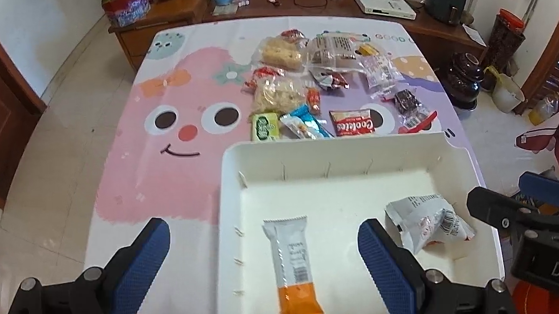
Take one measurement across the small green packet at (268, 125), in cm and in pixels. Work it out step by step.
True size ~ 4.2 cm
Edge pixels: (251, 127), (279, 125)
Size in the image = sqrt((279 - 251)**2 + (127 - 125)**2) = 28 px
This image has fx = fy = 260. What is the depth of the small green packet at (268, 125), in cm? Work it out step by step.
Distance = focal length * true size / size in the image = 260 * 4.2 / 28 = 39.0 cm
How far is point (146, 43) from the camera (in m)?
1.18
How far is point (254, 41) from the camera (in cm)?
53.9
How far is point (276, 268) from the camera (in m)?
0.29
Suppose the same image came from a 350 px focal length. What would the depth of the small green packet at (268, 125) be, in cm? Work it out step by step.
Distance = focal length * true size / size in the image = 350 * 4.2 / 28 = 52.5 cm
